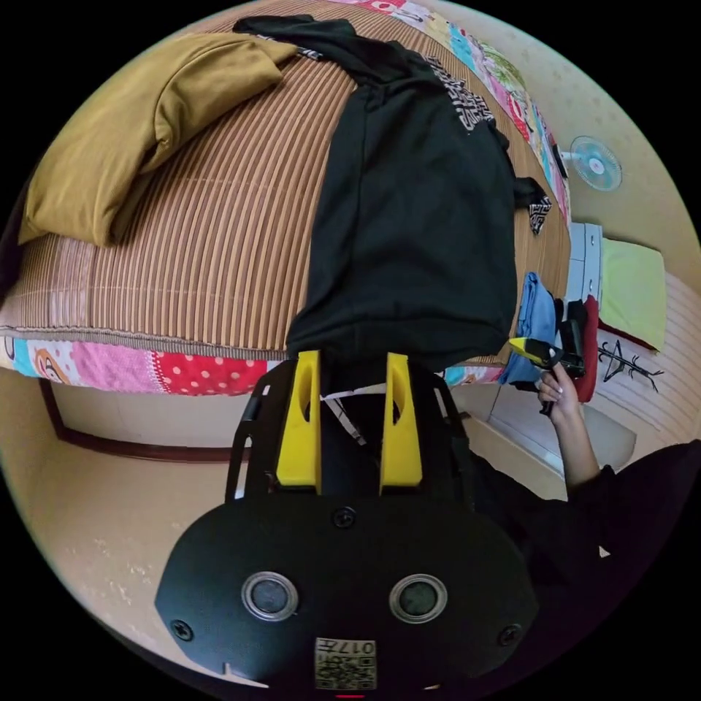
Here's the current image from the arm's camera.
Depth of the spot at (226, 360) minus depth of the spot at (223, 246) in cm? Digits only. 3.7
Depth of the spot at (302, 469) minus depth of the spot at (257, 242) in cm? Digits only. -9.6
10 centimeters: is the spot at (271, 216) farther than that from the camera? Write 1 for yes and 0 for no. 1
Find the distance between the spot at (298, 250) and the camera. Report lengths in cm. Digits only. 18.0
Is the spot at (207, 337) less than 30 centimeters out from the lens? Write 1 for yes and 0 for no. 1
